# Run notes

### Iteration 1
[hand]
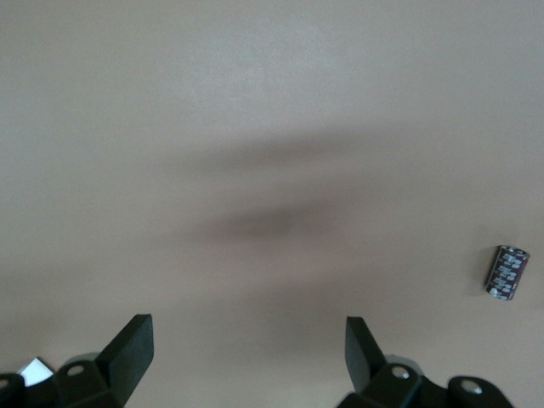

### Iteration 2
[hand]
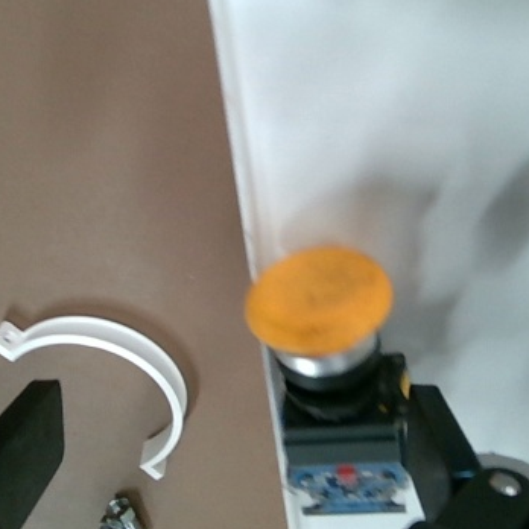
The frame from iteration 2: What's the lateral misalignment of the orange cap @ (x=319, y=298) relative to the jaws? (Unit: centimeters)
right 2.1
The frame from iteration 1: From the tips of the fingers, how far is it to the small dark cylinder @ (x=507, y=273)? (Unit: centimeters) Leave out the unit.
37.2
